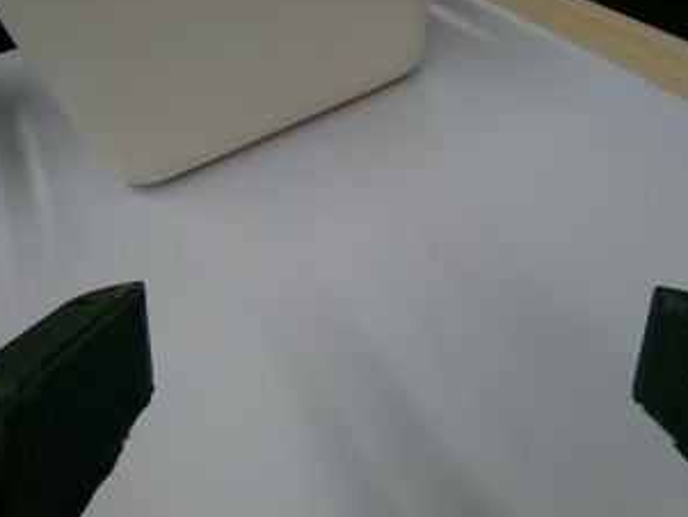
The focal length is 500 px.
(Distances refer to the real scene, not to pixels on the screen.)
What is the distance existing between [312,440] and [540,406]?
0.097m

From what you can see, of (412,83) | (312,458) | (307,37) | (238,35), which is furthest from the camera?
(412,83)

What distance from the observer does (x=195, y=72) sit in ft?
0.910

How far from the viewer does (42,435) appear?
0.200 ft

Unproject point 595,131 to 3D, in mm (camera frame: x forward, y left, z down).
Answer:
(312, -158, -80)

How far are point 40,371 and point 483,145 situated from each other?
297mm

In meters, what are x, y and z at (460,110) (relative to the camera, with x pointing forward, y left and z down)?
(0.341, -0.080, -0.101)

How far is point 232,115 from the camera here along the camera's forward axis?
308 millimetres

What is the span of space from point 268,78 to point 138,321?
0.823 feet

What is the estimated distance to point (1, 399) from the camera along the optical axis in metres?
0.056

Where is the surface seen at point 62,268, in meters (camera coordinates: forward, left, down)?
(0.290, 0.165, 0.006)

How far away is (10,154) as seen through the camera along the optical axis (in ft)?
1.219

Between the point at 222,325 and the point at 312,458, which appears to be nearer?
the point at 312,458

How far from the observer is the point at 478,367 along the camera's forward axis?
0.221 meters

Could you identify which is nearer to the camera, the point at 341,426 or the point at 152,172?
the point at 341,426

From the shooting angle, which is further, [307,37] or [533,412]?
[307,37]

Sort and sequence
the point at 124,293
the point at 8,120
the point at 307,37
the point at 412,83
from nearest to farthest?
the point at 124,293
the point at 307,37
the point at 412,83
the point at 8,120

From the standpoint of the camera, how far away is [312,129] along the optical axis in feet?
1.136

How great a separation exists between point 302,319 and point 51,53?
0.179 metres

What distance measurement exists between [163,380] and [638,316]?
22.4 cm

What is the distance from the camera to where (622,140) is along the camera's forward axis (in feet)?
0.999

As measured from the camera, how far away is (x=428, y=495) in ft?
0.622

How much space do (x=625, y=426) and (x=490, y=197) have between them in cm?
13.8
